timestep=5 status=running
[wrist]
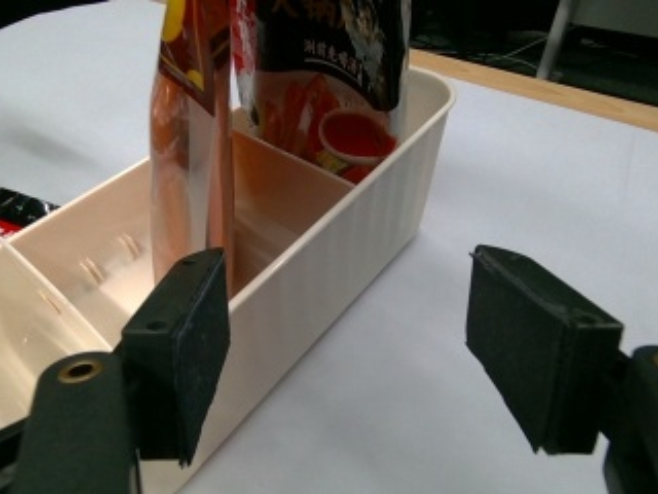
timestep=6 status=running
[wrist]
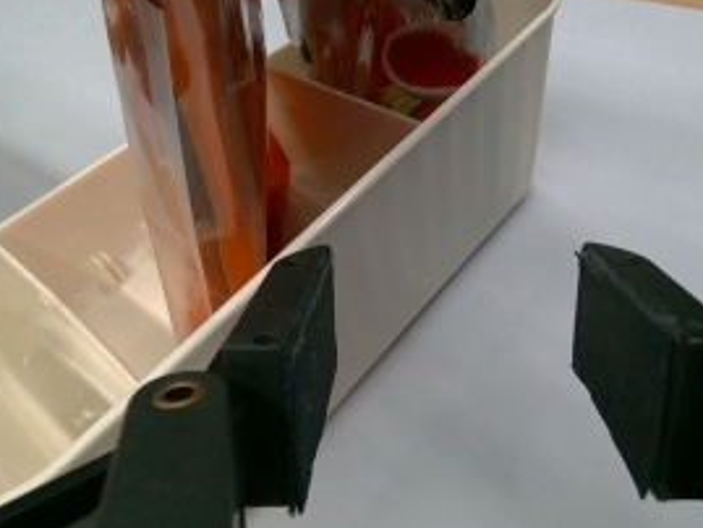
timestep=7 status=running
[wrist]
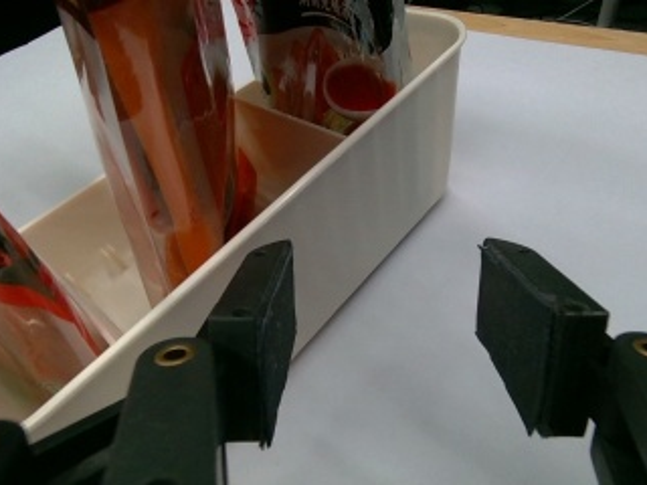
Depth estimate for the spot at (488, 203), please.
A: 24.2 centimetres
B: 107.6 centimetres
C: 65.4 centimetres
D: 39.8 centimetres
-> A
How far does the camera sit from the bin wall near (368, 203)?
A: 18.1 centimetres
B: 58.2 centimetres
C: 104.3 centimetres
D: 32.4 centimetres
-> A
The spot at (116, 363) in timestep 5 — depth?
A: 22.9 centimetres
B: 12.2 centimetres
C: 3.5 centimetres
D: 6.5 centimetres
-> D
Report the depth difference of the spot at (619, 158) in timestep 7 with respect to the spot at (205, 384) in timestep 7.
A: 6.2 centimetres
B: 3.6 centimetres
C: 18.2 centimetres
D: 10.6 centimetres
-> C
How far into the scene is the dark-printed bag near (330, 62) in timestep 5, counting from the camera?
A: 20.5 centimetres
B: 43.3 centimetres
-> A
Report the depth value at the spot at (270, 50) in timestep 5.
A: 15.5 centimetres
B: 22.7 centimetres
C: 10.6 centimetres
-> B
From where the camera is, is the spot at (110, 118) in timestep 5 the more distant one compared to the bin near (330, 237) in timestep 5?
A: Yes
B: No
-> A
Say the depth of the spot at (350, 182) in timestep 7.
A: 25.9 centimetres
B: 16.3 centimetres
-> B
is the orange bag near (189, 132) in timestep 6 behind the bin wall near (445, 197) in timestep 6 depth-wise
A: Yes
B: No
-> B
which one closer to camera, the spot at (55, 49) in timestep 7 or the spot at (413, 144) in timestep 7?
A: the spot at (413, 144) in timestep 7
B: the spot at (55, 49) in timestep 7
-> A
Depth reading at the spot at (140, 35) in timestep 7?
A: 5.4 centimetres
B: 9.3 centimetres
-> B
